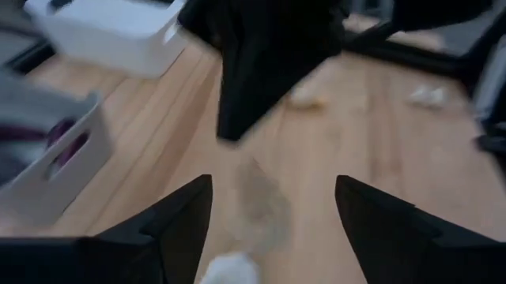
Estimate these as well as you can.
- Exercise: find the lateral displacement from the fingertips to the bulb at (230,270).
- left: 3.2 centimetres
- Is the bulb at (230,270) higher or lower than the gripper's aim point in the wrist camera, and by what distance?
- down: 12.2 centimetres
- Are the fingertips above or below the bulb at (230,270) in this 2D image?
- above
